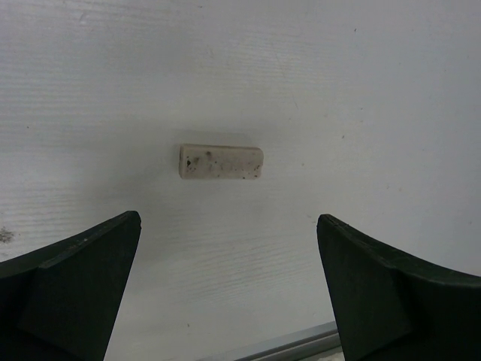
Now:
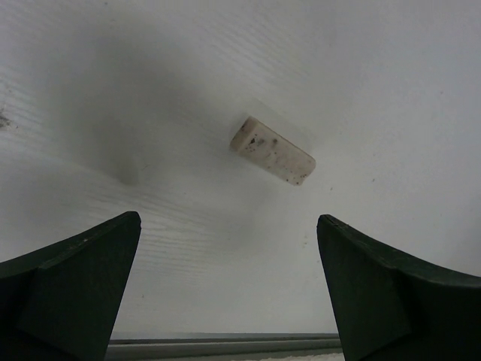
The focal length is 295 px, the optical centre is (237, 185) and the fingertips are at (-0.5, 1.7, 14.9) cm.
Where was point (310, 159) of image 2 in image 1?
[252, 151]
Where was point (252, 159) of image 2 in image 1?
[199, 176]
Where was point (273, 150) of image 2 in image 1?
[212, 160]
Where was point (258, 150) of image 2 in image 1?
[199, 167]
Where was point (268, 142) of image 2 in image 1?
[203, 157]
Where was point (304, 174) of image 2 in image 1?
[256, 166]
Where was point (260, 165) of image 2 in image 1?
[209, 178]
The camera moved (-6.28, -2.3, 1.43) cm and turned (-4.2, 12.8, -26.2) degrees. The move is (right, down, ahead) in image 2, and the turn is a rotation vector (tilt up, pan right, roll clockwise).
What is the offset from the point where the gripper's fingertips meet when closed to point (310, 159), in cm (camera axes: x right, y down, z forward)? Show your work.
In image 1: (252, 151)
Lens distortion: small
Without the rotation = (252, 151) rotated by (4.2, -12.8, 26.2) degrees = (207, 125)
Parallax in x = 207 - 310 = -103 px
Pixels from centre = 207 - 237 = -30 px
Depth = (focal length · move right - pixels from centre · move ahead) / parallax = (295 · (-6.28) - (-30) · 1.43) / (-103) = (-1852.6 - (-42.9)) / (-103) = -1809.7 / (-103) = 17.6 cm
Right of the camera = (x - centre x) · depth / focal length = (310 - 237) · 17.6 / 295 = 4.4 cm
Down from the camera = (y - centre y) · depth / focal length = (159 - 185) · 17.6 / 295 = -1.6 cm
From the fingertips = (right, down, depth) - fingertips = (4.4, -1.6, 17.6) - (-0.5, 1.7, 14.9) = (4.9, -3.3, 2.7) cm
Would closing now pinch that exact spot? no
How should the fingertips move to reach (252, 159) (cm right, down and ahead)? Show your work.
In image 1: (199, 176)
Lens distortion: small
Without the rotation = (199, 176) rotated by (4.2, -12.8, 26.2) degrees = (144, 122)
Parallax in x = 144 - 252 = -108 px
Pixels from centre = 144 - 237 = -93 px
Depth = (focal length · move right - pixels from centre · move ahead) / parallax = (295 · (-6.28) - (-93) · 1.43) / (-108) = (-1852.6 - (-132.99)) / (-108) = -1719.61 / (-108) = 15.9 cm
Right of the camera = (x - centre x) · depth / focal length = (252 - 237) · 15.9 / 295 = 0.8 cm
Down from the camera = (y - centre y) · depth / focal length = (159 - 185) · 15.9 / 295 = -1.4 cm
From the fingertips = (right, down, depth) - fingertips = (0.8, -1.4, 15.9) - (-0.5, 1.7, 14.9) = (1.3, -3.1, 1.0) cm
Would closing now pinch that exact spot? no
